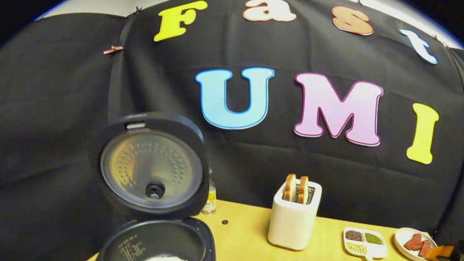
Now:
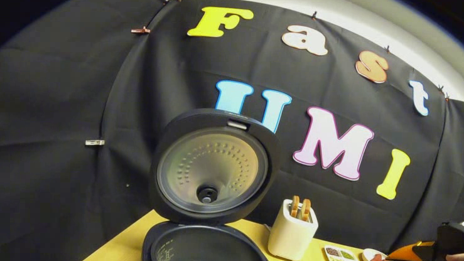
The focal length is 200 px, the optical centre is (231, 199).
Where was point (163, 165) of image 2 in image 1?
[104, 172]
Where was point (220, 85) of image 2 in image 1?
[198, 77]
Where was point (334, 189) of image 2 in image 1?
[353, 159]
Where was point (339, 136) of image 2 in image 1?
[341, 98]
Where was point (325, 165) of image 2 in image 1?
[334, 133]
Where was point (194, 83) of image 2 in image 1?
[176, 82]
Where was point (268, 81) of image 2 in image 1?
[244, 60]
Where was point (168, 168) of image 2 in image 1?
[110, 174]
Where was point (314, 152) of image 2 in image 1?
[317, 121]
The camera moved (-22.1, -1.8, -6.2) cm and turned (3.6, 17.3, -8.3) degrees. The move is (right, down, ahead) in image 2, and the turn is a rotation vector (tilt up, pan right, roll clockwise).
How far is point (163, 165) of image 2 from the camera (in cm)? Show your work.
In image 1: (104, 172)
Lens distortion: too large to triangulate
Estimated depth ≈ 32.9 cm
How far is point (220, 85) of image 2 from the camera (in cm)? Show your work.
In image 1: (198, 77)
Lens distortion: too large to triangulate
Estimated depth ≈ 77.3 cm
